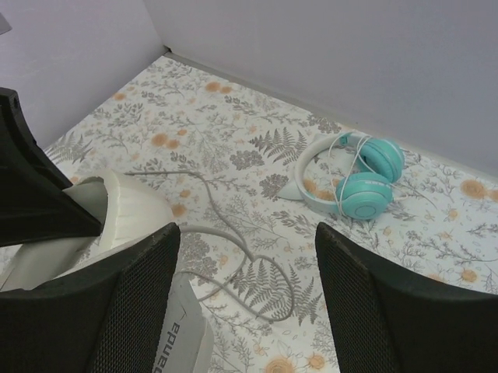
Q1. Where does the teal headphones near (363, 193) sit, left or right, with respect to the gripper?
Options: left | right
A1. right

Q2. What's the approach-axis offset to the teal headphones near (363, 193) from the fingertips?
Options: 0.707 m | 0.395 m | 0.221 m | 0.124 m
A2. 0.221 m

